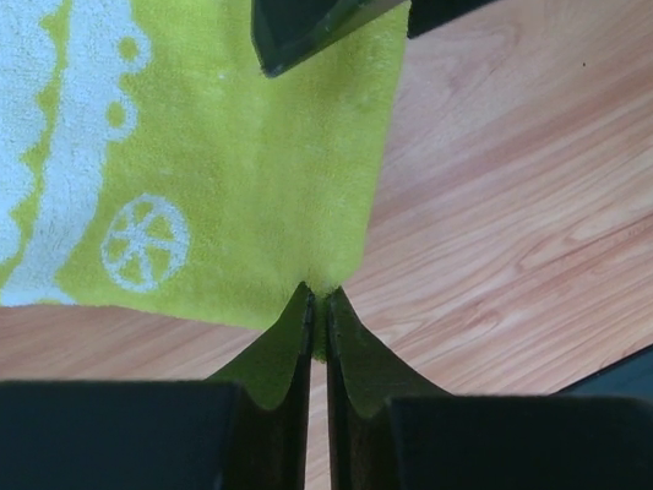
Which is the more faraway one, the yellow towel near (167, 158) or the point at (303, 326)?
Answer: The yellow towel near (167, 158).
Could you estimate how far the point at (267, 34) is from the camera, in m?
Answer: Around 0.111 m.
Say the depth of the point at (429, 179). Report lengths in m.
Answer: Around 0.192 m.
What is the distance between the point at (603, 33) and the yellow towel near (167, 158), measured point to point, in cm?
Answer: Around 16.9 cm.
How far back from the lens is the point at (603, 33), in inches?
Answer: Around 7.1 in.
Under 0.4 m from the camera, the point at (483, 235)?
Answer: Yes.
